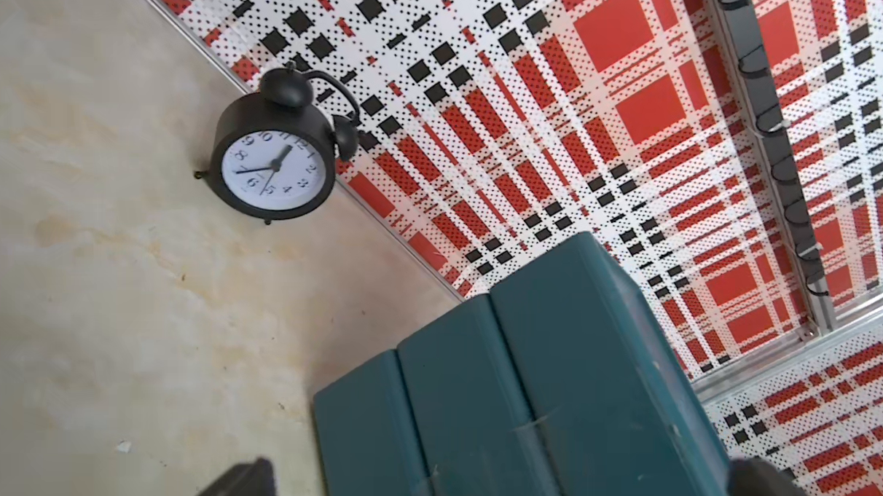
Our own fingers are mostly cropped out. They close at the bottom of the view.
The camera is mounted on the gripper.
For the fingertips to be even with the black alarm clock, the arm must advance 28 cm.
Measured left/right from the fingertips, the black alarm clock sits 16 cm left.
